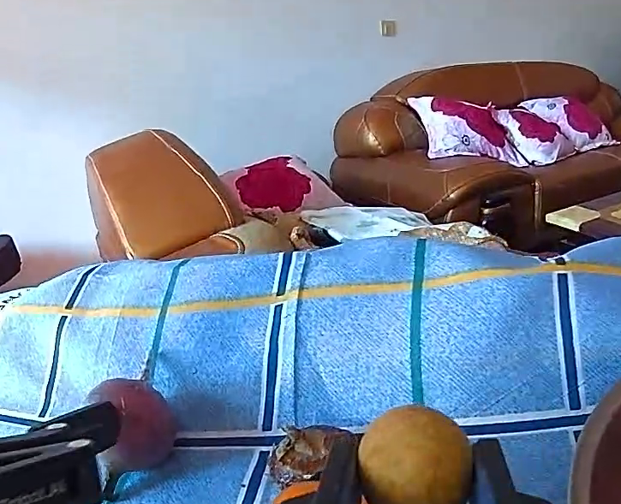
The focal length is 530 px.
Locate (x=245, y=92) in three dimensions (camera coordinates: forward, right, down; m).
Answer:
(2.457, -0.331, -0.767)

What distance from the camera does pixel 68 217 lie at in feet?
7.354

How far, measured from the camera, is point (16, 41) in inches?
76.75

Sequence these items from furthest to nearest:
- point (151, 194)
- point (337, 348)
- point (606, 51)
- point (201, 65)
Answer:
point (606, 51)
point (201, 65)
point (151, 194)
point (337, 348)

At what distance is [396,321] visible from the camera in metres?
0.269

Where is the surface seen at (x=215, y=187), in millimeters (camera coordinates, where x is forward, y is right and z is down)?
(1256, -232, -156)

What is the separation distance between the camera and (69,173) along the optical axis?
220.3 cm

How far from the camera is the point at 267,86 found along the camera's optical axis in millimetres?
2493

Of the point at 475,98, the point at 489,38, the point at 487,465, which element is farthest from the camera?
the point at 489,38

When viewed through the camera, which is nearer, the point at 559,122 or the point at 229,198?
the point at 229,198

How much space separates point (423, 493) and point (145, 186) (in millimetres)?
1243

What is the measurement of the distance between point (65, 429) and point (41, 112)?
2325 mm

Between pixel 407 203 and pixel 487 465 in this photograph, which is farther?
pixel 407 203

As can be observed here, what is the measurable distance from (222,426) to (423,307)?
12.6cm

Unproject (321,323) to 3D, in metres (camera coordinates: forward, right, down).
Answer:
(0.282, 0.006, 0.038)

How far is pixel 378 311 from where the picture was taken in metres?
0.276

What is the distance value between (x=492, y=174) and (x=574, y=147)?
0.754 meters

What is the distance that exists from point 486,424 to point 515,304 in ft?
0.207

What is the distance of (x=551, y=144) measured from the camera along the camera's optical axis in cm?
231.0

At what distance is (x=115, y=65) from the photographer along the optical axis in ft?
7.125

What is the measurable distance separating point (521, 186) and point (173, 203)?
142.4 centimetres

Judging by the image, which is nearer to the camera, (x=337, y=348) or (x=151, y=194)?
(x=337, y=348)

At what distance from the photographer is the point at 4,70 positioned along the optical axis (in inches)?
77.06
